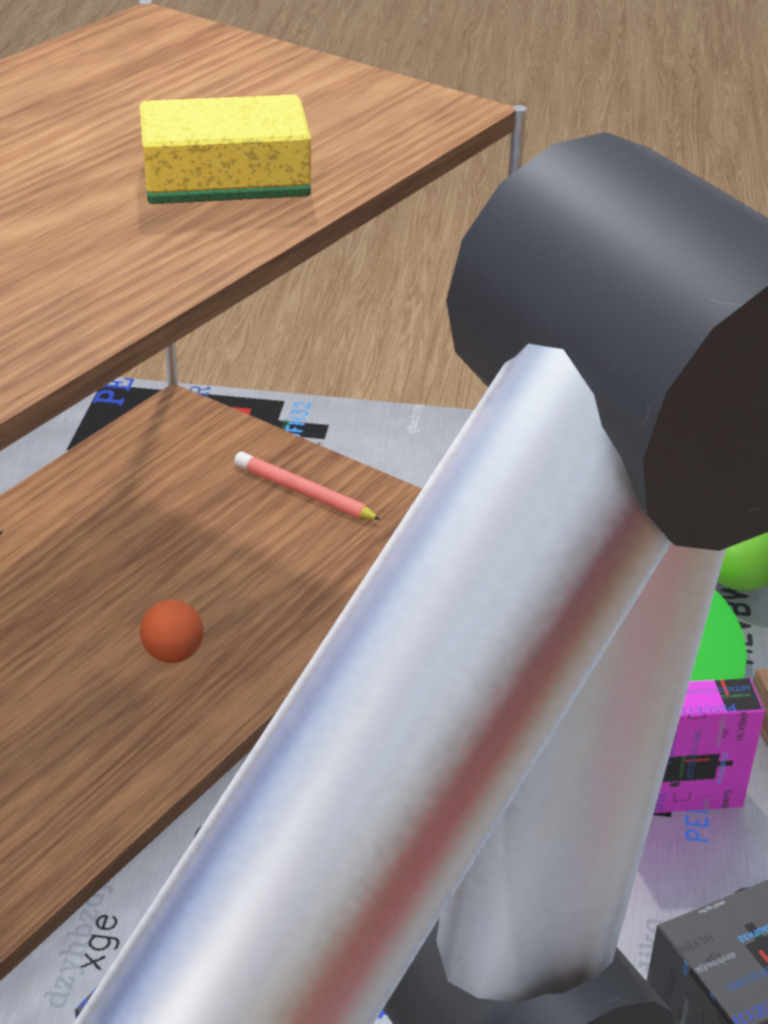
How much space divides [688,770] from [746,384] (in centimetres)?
53.1

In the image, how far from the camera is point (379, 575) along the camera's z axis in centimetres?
43.8

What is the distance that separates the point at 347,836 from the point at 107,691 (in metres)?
0.604

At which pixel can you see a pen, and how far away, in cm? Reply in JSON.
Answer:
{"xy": [304, 486], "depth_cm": 114.9}

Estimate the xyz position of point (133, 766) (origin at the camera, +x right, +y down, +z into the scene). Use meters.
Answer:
(-0.147, 0.150, 0.939)

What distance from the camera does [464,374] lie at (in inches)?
96.89

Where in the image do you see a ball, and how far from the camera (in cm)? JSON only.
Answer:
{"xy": [171, 631], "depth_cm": 98.6}

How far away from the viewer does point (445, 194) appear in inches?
116.61

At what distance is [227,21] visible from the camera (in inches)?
144.07

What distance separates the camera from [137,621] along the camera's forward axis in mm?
1042

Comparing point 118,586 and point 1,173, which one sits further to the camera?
point 118,586

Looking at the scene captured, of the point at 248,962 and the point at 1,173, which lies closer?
the point at 248,962

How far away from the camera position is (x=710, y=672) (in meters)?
1.015

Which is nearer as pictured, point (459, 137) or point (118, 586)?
point (459, 137)

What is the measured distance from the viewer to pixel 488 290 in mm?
463

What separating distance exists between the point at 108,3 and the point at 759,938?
338.5 centimetres

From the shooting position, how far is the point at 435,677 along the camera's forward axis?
0.416 m

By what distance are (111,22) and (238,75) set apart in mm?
126

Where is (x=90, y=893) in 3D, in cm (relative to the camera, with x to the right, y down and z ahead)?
(-16.1, 20.9, 87.5)
